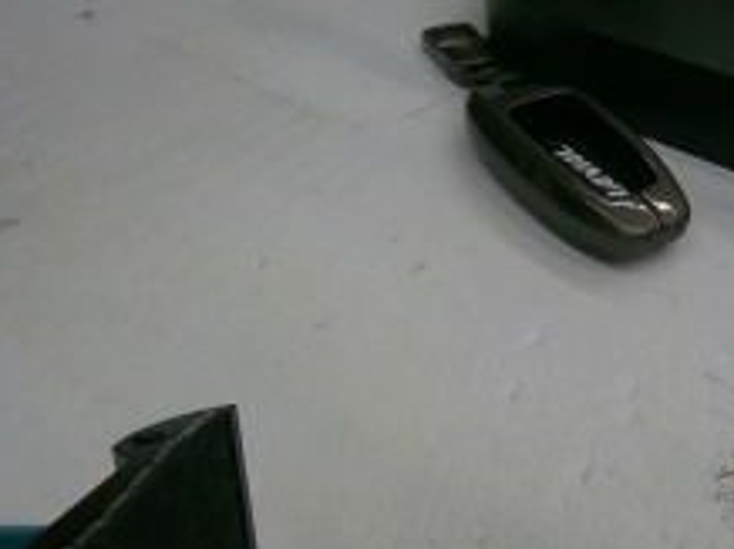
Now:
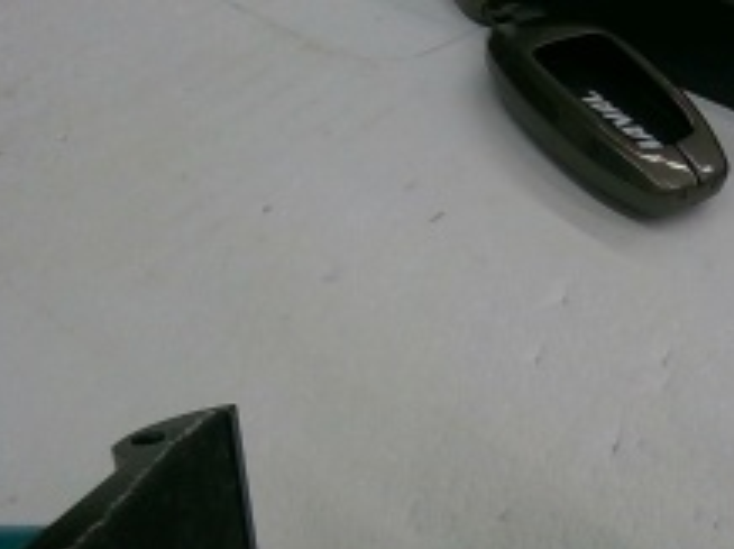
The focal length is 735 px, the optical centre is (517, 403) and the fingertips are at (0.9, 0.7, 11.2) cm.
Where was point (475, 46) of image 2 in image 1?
[456, 107]
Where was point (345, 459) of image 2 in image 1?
[333, 492]
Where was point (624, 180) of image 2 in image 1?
[593, 227]
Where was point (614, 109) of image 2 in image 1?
[584, 161]
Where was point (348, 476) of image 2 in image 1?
[336, 508]
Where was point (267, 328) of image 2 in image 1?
[262, 373]
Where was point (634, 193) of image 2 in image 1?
[603, 239]
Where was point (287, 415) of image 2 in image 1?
[281, 454]
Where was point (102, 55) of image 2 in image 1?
[113, 128]
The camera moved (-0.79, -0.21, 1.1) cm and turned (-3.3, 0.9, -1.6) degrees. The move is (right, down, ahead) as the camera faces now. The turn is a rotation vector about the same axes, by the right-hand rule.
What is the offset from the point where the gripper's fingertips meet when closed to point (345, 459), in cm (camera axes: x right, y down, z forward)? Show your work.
Same point in image 1: (333, 492)
Lens distortion: small
With the camera's turn undone = (333, 492) rotated by (3.3, -0.9, 1.6) degrees = (320, 444)
Shift in x = 320 - 345 = -25 px
Pixels from centre = 320 - 517 = -197 px
Depth = (focal length * move right - pixels from centre * move ahead) / shift = (735 * (-0.79) - (-197) * 1.1) / (-25) = (-580.65 - (-216.7)) / (-25) = -363.95 / (-25) = 14.6 cm
Right of the camera = (x - centre x) * depth / focal length = (345 - 517) * 14.6 / 735 = -3.4 cm
Down from the camera = (y - centre y) * depth / focal length = (459 - 403) * 14.6 / 735 = 1.1 cm
Offset = (right, down, depth) - fingertips = (-3.4, 1.1, 14.6) - (0.9, 0.7, 11.2) = (-4.3, 0.4, 3.4) cm
If I closed now, would that point be between the fingertips? no
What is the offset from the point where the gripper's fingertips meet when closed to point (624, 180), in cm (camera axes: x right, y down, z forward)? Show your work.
Same point in image 1: (593, 227)
Lens distortion: small
With the camera's turn undone = (593, 227) rotated by (3.3, -0.9, 1.6) degrees = (588, 184)
Shift in x = 588 - 624 = -36 px
Pixels from centre = 588 - 517 = 71 px
Depth = (focal length * move right - pixels from centre * move ahead) / shift = (735 * (-0.79) - 71 * 1.1) / (-36) = (-580.65 - 78.1) / (-36) = -658.75 / (-36) = 18.3 cm
Right of the camera = (x - centre x) * depth / focal length = (624 - 517) * 18.3 / 735 = 2.7 cm
Down from the camera = (y - centre y) * depth / focal length = (180 - 403) * 18.3 / 735 = -5.6 cm
Offset = (right, down, depth) - fingertips = (2.7, -5.6, 18.3) - (0.9, 0.7, 11.2) = (1.8, -6.3, 7.1) cm
If I closed now, would that point be between the fingertips? no
